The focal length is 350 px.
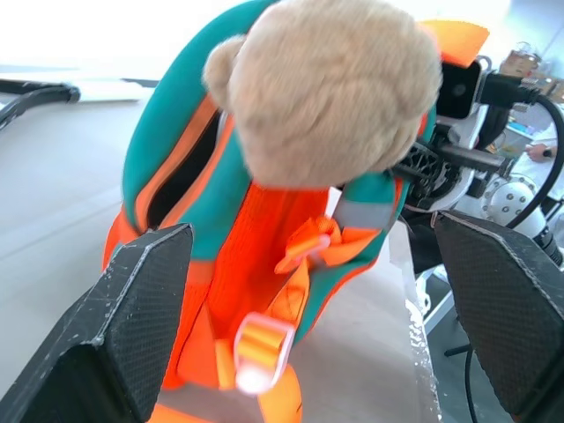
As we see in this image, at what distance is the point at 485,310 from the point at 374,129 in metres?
0.06

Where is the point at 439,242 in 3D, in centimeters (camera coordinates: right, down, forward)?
(4.6, 0.9, 10.2)

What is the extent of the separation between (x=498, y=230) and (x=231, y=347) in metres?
0.14

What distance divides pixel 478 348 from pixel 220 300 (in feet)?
0.41

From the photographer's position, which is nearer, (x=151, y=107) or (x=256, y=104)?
(x=256, y=104)

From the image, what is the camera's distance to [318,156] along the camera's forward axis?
118 millimetres

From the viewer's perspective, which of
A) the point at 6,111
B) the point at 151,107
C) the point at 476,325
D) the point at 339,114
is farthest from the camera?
the point at 6,111

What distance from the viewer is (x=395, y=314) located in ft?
1.37

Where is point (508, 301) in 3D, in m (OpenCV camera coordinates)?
(0.045, 0.018, 0.069)

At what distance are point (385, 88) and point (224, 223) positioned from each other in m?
0.09

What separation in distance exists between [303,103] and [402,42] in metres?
0.04

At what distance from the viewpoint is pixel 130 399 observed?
0.204ft

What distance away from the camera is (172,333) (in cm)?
8.3

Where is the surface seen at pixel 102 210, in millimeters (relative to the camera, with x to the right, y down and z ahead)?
(-188, -3, 363)

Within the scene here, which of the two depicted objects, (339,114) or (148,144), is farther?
(148,144)

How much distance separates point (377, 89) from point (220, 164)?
0.07m

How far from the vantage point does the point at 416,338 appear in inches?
15.32

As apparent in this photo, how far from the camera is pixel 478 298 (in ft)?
0.26

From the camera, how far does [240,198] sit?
0.16 meters

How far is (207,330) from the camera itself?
0.591 ft

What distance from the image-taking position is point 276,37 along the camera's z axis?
109 mm

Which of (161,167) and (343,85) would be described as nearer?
(343,85)

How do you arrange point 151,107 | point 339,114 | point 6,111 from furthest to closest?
point 6,111 > point 151,107 > point 339,114
